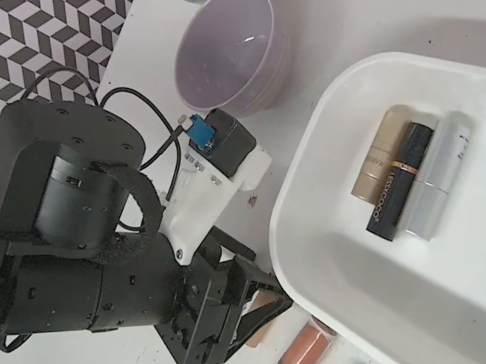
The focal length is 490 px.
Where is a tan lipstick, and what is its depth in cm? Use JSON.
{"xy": [378, 165], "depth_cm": 34.7}
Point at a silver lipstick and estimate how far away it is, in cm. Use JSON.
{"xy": [440, 178], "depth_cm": 32.7}
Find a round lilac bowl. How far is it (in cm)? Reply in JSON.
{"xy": [226, 54], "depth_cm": 49.1}
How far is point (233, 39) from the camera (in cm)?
48.6
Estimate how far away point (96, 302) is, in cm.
28.7
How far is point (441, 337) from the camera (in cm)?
30.6
